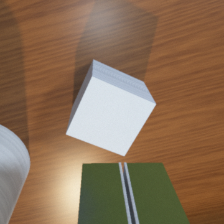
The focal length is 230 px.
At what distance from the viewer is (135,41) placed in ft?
0.554

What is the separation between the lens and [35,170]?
0.703ft

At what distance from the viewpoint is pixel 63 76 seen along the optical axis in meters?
0.177

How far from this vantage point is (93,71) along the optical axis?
143 mm

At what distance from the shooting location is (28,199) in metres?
0.230

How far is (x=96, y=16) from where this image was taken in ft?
0.524

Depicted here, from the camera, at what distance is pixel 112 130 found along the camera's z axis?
15.1cm

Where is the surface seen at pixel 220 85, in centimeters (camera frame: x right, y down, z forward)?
(8.5, -2.1, 18.8)

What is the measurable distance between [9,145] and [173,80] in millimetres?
140

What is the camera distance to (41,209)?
0.236 m

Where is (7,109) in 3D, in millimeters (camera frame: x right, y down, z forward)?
(-86, -2, 186)

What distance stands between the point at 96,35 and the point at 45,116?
7.7 centimetres

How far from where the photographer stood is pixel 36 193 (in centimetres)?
22.7

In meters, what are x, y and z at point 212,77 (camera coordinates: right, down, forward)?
(0.077, -0.027, 0.184)
